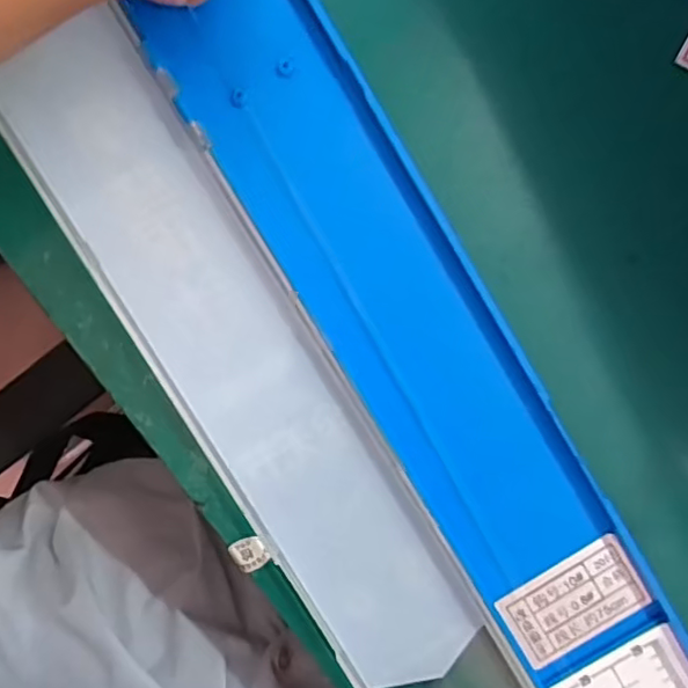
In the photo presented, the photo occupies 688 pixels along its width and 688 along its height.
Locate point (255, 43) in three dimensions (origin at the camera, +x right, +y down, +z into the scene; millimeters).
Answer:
(-30, -97, 241)

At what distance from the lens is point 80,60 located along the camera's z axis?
9.45 inches

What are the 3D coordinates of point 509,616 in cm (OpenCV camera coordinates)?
(5.9, 9.9, 24.4)

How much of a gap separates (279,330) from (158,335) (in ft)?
0.138

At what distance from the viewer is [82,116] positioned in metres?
0.240

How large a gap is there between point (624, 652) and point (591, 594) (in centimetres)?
2.4

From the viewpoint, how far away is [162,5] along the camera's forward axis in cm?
23.6

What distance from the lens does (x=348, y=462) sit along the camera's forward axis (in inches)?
9.52

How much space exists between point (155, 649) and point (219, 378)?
167mm

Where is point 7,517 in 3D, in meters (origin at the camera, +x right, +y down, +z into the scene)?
(-0.186, 0.096, 0.363)

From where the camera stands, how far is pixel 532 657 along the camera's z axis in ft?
0.792

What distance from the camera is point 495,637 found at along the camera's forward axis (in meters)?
0.240

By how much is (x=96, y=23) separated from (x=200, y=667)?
268 mm

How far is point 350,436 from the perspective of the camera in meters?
0.242

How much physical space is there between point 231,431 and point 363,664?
0.316 feet

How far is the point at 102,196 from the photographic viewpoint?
240 millimetres

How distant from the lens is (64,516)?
1.156 feet

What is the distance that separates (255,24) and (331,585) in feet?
0.628
